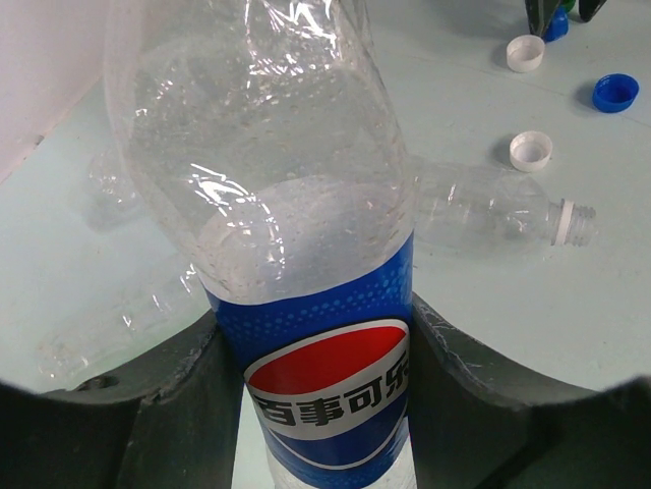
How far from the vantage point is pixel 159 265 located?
43.0cm

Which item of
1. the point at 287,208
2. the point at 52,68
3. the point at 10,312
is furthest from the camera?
the point at 52,68

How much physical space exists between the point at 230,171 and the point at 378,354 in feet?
0.180

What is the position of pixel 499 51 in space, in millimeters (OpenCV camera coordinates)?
(163, -180, 402)

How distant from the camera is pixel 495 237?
335 mm

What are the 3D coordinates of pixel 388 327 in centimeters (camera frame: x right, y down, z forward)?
(1.5, 2.0, 10.4)

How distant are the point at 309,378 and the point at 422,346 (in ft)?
0.089

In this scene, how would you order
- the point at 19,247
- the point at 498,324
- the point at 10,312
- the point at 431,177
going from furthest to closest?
the point at 19,247
the point at 10,312
the point at 431,177
the point at 498,324

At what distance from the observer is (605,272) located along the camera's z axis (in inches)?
11.87

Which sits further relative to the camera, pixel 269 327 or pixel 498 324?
pixel 498 324

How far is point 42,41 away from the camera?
0.546 m

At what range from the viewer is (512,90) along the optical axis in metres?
0.382

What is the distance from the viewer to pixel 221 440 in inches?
3.59

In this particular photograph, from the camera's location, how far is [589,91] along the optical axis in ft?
1.178

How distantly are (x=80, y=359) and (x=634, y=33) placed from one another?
0.565 meters

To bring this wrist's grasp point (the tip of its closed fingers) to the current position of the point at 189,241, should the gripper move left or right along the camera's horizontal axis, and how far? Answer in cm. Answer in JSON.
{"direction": "left", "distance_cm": 2.8}

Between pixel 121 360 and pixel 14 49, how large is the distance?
418 millimetres

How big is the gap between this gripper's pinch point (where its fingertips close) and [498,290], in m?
0.213

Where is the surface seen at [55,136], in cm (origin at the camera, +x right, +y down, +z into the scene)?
(-35.2, -14.1, 57.4)

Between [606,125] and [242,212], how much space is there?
0.363 meters

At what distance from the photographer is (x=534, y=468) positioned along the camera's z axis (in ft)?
0.164

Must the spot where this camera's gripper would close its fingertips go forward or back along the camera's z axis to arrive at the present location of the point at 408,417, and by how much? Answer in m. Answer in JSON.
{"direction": "back", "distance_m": 0.031}

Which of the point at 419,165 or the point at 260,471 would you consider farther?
the point at 419,165

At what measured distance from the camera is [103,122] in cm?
55.5

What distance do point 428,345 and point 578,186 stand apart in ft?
0.989

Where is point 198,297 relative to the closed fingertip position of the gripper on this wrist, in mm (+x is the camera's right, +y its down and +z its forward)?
(-110, 28, 231)

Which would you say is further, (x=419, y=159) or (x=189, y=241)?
(x=419, y=159)
